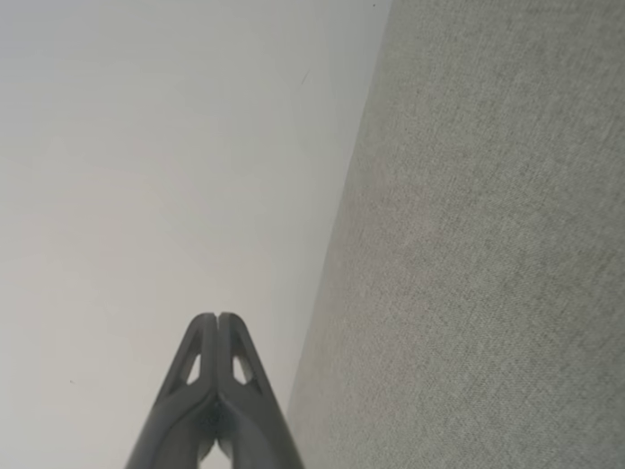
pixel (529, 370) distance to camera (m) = 0.187
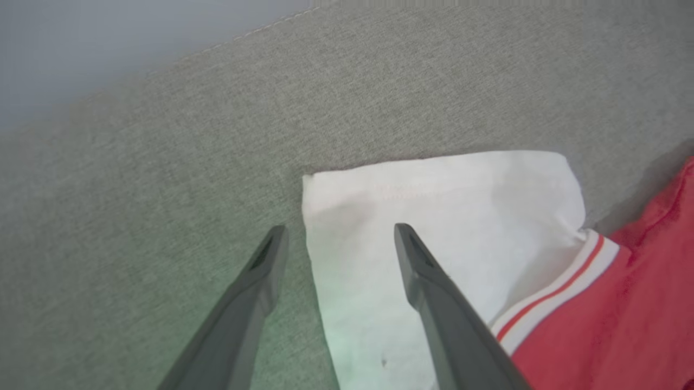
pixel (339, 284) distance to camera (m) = 0.144
